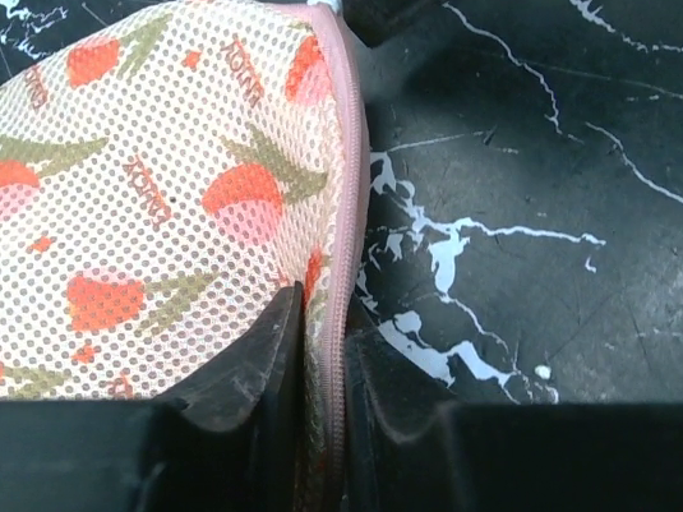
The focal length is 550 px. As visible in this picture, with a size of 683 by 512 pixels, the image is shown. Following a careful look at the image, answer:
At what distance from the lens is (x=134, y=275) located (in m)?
0.156

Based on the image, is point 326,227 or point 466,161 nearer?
point 326,227

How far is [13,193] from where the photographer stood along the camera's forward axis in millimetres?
167

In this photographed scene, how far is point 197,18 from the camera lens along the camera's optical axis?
159 millimetres

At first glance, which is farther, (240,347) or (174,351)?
(174,351)

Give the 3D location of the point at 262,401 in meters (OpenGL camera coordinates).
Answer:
(-0.011, -0.021, -0.079)

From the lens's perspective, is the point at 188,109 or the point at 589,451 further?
the point at 188,109

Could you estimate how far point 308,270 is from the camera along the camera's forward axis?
140 mm

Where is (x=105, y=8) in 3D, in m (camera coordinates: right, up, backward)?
(-0.093, 0.098, -0.212)

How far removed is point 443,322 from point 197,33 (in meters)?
0.115

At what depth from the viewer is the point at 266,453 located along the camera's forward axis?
7.7cm

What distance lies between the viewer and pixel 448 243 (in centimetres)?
17.8

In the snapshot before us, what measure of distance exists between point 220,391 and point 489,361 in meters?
0.111

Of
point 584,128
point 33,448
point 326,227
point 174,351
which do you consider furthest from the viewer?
point 584,128

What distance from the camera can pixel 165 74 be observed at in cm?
16.1

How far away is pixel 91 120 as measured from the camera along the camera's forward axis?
165 mm

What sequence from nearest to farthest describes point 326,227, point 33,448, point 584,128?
point 33,448
point 326,227
point 584,128

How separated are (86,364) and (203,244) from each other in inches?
1.84

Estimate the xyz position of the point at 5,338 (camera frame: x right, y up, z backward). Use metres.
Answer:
(-0.097, -0.024, -0.157)

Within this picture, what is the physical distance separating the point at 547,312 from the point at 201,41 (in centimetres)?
13.2

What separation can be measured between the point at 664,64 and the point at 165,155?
154mm

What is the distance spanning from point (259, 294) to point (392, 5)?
8.3cm

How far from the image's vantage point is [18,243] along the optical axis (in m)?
0.163
